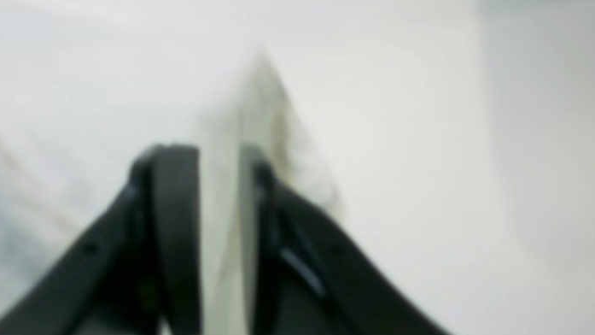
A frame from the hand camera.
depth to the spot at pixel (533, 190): 11 inches
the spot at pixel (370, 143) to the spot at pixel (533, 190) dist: 4 inches
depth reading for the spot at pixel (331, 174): 9 inches
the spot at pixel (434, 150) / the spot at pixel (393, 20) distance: 3 inches
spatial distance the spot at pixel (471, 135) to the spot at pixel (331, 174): 3 inches
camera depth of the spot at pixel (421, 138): 10 inches
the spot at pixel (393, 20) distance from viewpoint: 11 inches
